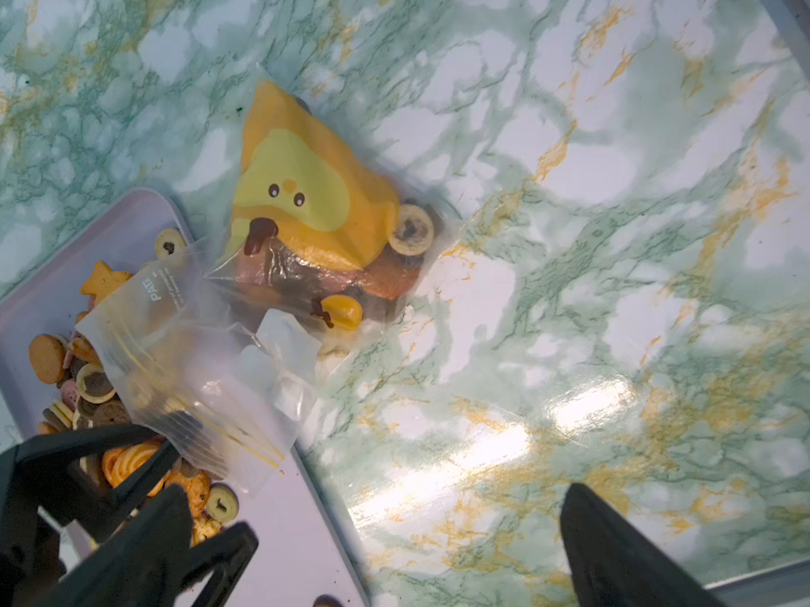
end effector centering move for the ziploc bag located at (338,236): 0.017 meters to the left, then 0.013 meters up
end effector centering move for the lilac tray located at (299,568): 0.053 meters to the left, then 0.231 meters down
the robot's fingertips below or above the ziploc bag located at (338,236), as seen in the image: below
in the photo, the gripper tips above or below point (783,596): above
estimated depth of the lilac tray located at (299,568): 0.302 meters
